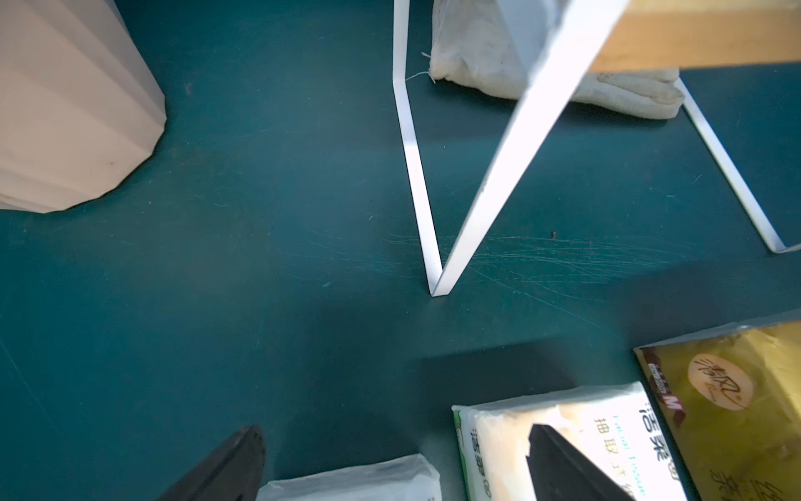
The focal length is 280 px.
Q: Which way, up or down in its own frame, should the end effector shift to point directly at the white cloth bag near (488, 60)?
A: up
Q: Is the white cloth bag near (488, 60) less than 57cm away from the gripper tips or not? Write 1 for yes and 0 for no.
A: 1
